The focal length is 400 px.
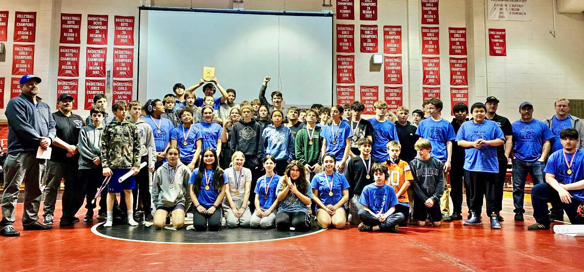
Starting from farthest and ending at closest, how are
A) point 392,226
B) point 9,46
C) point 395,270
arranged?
point 9,46
point 392,226
point 395,270

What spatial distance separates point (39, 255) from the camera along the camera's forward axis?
3.65 meters

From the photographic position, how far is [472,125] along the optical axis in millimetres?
5767

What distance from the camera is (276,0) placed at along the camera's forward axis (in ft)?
42.3

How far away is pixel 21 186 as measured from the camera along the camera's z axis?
38.3 feet

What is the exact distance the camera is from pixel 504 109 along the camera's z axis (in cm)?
1337

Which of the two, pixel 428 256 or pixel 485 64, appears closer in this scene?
pixel 428 256

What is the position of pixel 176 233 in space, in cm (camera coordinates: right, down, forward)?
(-142, 121, 488)

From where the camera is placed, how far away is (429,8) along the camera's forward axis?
13338mm

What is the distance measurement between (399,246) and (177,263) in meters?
2.23

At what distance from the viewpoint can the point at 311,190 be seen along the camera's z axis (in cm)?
550

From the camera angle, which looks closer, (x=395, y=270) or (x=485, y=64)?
(x=395, y=270)

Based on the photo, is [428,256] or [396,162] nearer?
[428,256]

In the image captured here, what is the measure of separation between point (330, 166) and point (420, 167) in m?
1.30

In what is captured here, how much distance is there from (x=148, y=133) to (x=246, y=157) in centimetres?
149

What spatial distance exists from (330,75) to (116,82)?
656 cm

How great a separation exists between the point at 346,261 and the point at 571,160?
348 centimetres

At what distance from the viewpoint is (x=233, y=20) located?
39.8 feet

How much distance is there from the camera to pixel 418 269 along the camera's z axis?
319 centimetres

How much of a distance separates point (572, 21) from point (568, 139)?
38.5 feet

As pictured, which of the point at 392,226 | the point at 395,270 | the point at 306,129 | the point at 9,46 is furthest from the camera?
the point at 9,46

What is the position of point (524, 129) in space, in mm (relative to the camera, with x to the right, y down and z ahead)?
(3631, -100, 6198)

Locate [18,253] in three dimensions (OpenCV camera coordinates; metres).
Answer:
(-2.56, 1.10, 3.70)
